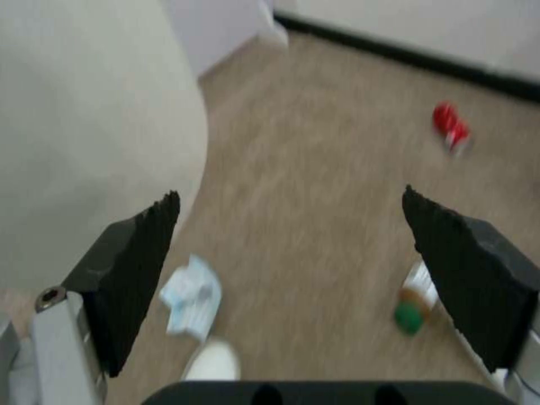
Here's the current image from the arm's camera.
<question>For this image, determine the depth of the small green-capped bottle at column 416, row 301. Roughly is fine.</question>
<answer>0.45 m</answer>
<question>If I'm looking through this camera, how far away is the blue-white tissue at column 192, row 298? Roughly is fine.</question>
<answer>0.51 m</answer>
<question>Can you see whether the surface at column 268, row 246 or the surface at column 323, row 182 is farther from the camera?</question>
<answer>the surface at column 323, row 182</answer>
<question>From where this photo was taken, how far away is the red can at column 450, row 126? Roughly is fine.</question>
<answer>0.72 m</answer>
